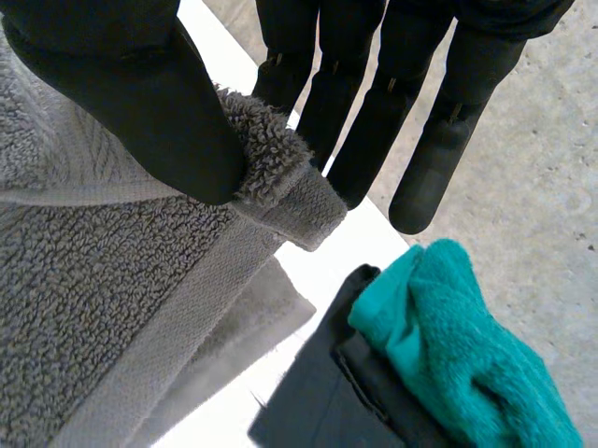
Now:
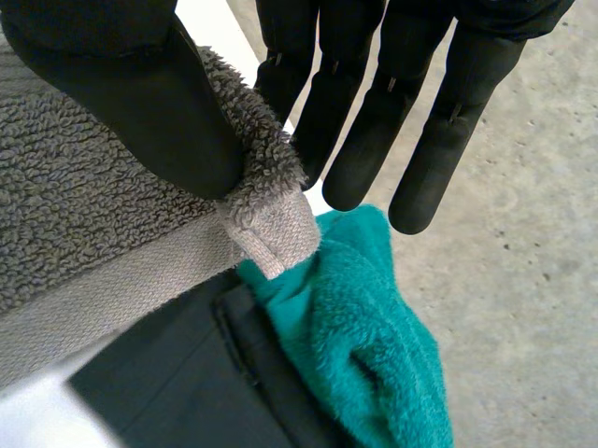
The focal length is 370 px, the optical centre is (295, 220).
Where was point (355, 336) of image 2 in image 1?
[474, 364]
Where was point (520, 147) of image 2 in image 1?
[580, 149]
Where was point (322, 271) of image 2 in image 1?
[425, 310]
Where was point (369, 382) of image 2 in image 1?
[493, 403]
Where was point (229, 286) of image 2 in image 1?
[343, 336]
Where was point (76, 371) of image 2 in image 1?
[252, 423]
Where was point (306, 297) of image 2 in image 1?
[417, 335]
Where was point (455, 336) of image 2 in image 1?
[558, 349]
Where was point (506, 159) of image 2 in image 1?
[568, 162]
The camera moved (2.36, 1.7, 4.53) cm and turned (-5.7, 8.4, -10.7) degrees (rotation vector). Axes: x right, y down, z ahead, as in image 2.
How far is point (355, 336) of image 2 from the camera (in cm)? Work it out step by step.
In image 1: (474, 364)
Lens distortion: small
With the camera's turn undone = (474, 364) rotated by (5.7, -8.4, 10.7) degrees = (383, 340)
Shift in x = 383 - 355 = 28 px
Pixels from centre = 383 - 295 = 88 px
Depth = (focal length * move right - pixels from centre * move ahead) / shift = (370 * 2.36 - 88 * 4.53) / 28 = (873.2 - 398.64) / 28 = 474.56 / 28 = 16.9 cm
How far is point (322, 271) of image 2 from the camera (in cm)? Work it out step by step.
In image 1: (425, 310)
Lens distortion: small
With the camera's turn undone = (425, 310) rotated by (5.7, -8.4, 10.7) degrees = (351, 286)
Shift in x = 351 - 322 = 29 px
Pixels from centre = 351 - 295 = 56 px
Depth = (focal length * move right - pixels from centre * move ahead) / shift = (370 * 2.36 - 56 * 4.53) / 29 = (873.2 - 253.68) / 29 = 619.52 / 29 = 21.4 cm
